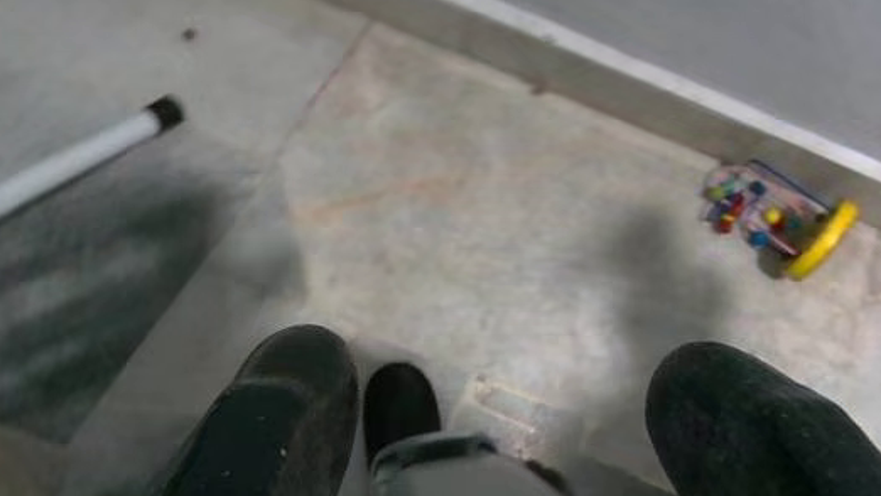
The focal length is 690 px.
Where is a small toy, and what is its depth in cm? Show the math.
Location: (751, 198)
Endpoints: (752, 245), (793, 181)
Span in pixels = sqrt((793 - 752)^2 + (245 - 181)^2) = 76 px
Physical span ≈ 7.2 cm
Distance = focal length * physical span / span in pixels = 690 * 7.2 / 76 = 65.4 cm
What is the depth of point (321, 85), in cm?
67.9
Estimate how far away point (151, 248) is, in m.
0.65
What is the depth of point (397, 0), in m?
0.65
